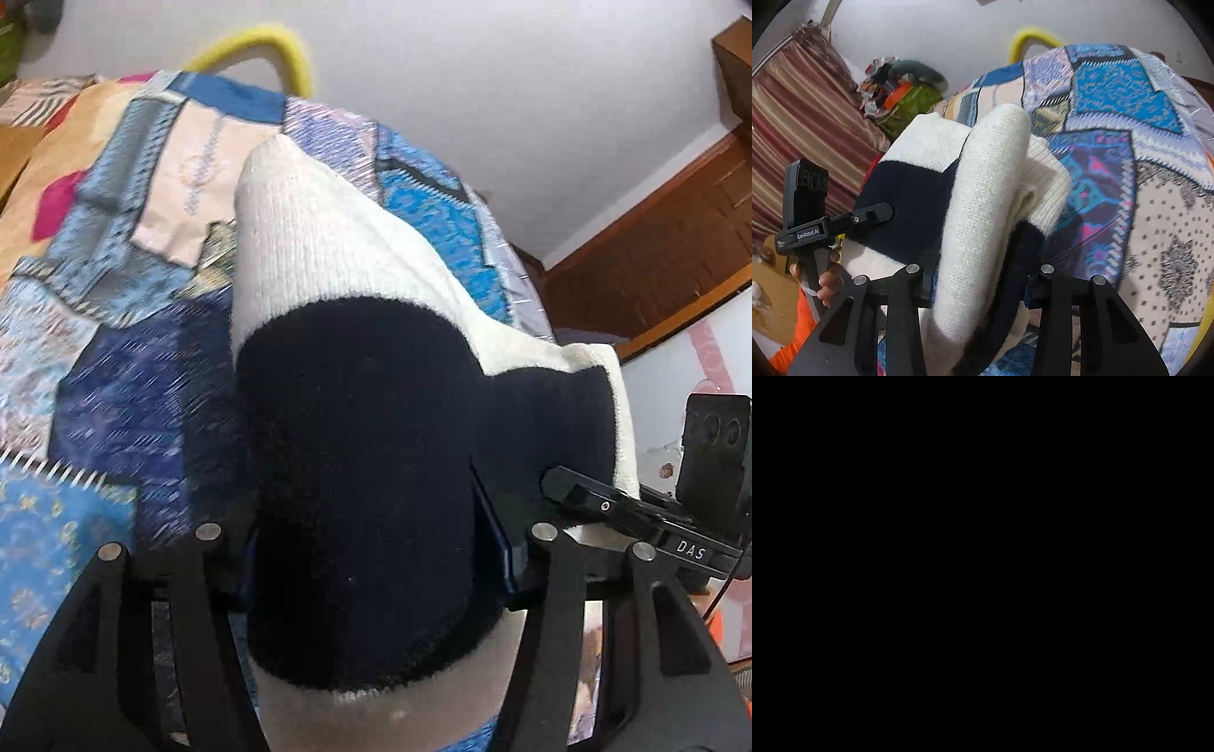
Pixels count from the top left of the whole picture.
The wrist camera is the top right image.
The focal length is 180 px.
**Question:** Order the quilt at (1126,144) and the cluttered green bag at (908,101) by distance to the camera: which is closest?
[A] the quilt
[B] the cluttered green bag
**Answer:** A

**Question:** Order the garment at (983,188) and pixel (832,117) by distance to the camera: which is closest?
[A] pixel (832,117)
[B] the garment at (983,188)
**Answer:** B

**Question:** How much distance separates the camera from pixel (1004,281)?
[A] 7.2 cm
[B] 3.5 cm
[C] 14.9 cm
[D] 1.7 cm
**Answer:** A

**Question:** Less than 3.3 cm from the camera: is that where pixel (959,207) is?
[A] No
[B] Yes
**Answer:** A

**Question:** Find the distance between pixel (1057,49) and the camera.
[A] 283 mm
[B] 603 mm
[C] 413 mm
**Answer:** C

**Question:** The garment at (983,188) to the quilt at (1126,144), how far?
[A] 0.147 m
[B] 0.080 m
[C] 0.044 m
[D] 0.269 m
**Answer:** D

